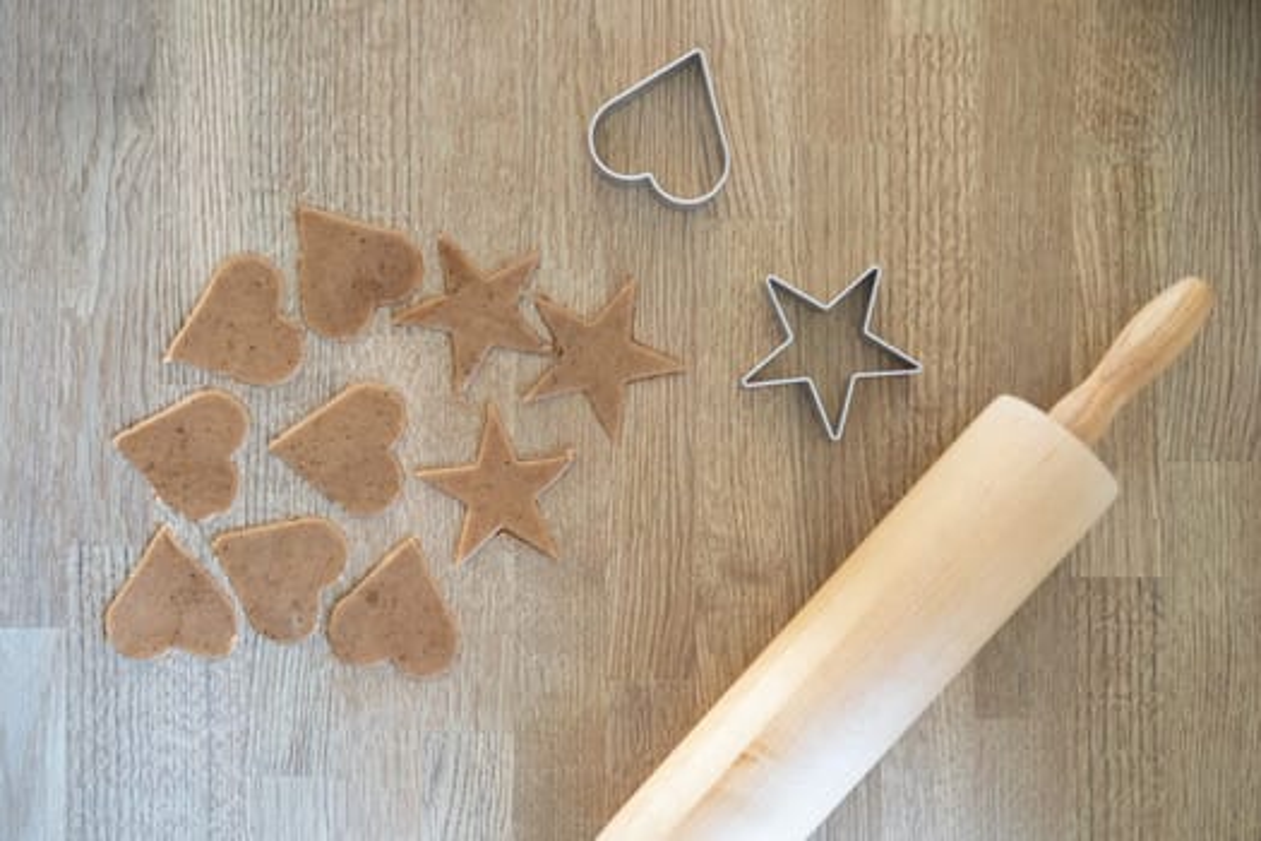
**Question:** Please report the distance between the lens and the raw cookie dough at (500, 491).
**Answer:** 71.9 cm

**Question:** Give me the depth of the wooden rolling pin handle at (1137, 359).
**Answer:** 68.7 cm

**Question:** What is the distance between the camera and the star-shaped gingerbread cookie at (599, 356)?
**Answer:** 72.1 cm

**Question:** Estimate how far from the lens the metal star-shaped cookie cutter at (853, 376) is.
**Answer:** 72.0 cm

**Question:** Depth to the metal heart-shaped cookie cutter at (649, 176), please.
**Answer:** 71.6 cm

